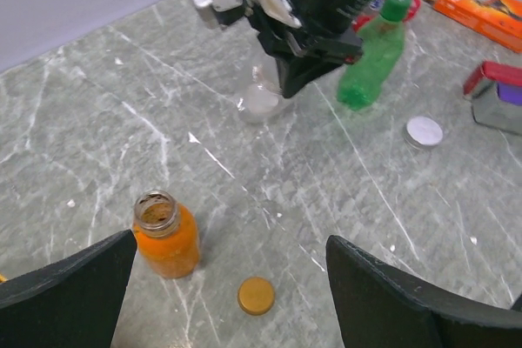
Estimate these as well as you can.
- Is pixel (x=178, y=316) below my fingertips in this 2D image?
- Yes.
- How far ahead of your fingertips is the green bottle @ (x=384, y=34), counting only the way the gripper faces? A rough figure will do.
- 0.34 m.
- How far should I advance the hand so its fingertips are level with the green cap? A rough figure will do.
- 0.33 m.
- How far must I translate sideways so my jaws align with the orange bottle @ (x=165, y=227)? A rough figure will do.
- Left by 0.06 m.
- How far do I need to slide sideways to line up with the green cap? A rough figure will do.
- Right by 0.18 m.
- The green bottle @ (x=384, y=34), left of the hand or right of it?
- Right.
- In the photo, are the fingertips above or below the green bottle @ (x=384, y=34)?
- Below.
